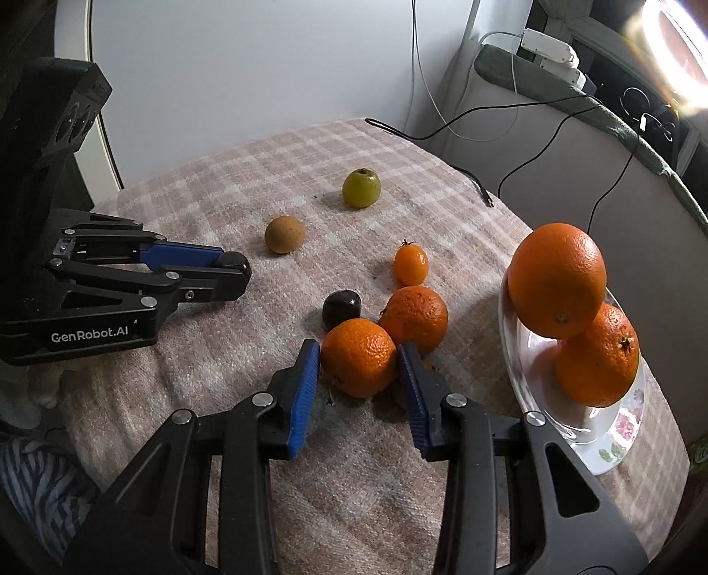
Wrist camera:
[INFO] the small orange tomato-like fruit @ 410,265 observed depth: 18 cm
[INFO] the brown round fruit @ 284,235 camera depth: 18 cm
[INFO] d(the dark plum-like fruit @ 341,309, the small orange tomato-like fruit @ 410,265): 6 cm
[INFO] range to the dark plum-like fruit @ 341,309: 15 cm
